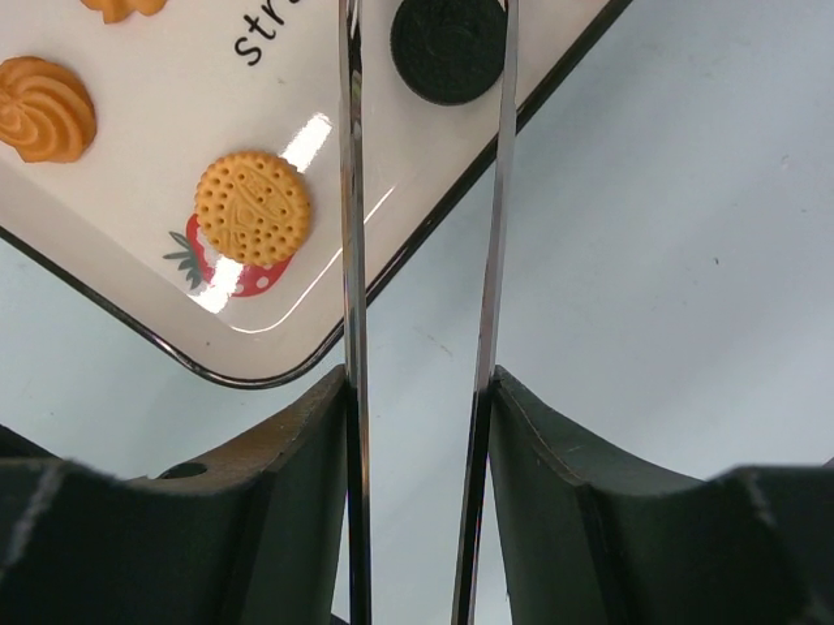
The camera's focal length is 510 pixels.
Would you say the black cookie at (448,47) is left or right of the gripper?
right
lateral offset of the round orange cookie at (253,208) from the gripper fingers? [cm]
left by 7.0
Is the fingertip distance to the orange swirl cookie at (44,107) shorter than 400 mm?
yes
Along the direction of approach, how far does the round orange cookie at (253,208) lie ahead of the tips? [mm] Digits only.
89
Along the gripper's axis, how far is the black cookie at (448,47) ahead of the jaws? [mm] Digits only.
126
